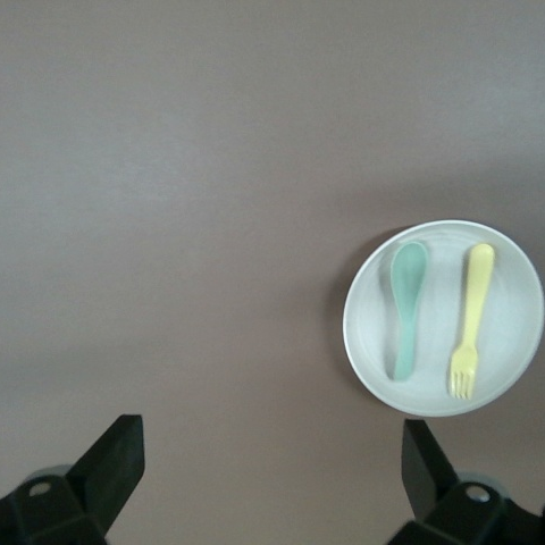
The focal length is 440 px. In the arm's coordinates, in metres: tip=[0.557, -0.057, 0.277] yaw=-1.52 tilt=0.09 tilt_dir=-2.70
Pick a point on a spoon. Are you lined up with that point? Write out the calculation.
Spoon: pixel (412, 256)
Where the gripper would land: (281, 292)
Gap right in the picture: about 0.126 m
Gap up in the picture: about 0.036 m
Picture right, in the arm's axes = (cos(yaw), sin(yaw)) = (cos(-1.52), sin(-1.52)) = (0.051, -0.999)
Picture up, in the arm's axes = (-sin(yaw), cos(yaw)) = (0.999, 0.051)
Move = gap right * picture right + gap up * picture up = 0.126 * (0.051, -0.999) + 0.036 * (0.999, 0.051) = (0.042, -0.124) m
New position = tip + move = (0.557, -0.057) + (0.042, -0.124) = (0.599, -0.181) m
Length of the move = sqrt(0.042^2 + (-0.124)^2) = 0.131 m
Lined up (within 0.02 m)? 0.131 >= 0.02, so no
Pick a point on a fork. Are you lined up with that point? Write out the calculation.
Fork: pixel (464, 358)
Where the gripper would land: (281, 292)
Gap right in the picture: about 0.188 m
Gap up in the picture: about -0.073 m
Picture right, in the arm's axes = (cos(yaw), sin(yaw)) = (cos(-1.52), sin(-1.52)) = (0.051, -0.999)
Picture up, in the arm's axes = (-sin(yaw), cos(yaw)) = (0.999, 0.051)
Move = gap right * picture right + gap up * picture up = 0.188 * (0.051, -0.999) + (-0.073) * (0.999, 0.051) = (-0.063, -0.192) m
New position = tip + move = (0.557, -0.057) + (-0.063, -0.192) = (0.494, -0.249) m
Length of the move = sqrt((-0.063)^2 + (-0.192)^2) = 0.202 m
Lined up (within 0.02 m)? 0.202 >= 0.02, so no
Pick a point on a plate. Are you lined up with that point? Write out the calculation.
Plate: pixel (513, 320)
Where the gripper would land: (281, 292)
Gap right in the picture: about 0.238 m
Gap up in the picture: about -0.034 m
Picture right, in the arm's axes = (cos(yaw), sin(yaw)) = (cos(-1.52), sin(-1.52)) = (0.051, -0.999)
Picture up, in the arm's axes = (-sin(yaw), cos(yaw)) = (0.999, 0.051)
Move = gap right * picture right + gap up * picture up = 0.238 * (0.051, -0.999) + (-0.034) * (0.999, 0.051) = (-0.022, -0.239) m
New position = tip + move = (0.557, -0.057) + (-0.022, -0.239) = (0.535, -0.296) m
Length of the move = sqrt((-0.022)^2 + (-0.239)^2) = 0.240 m
Lined up (within 0.02 m)? 0.240 >= 0.02, so no
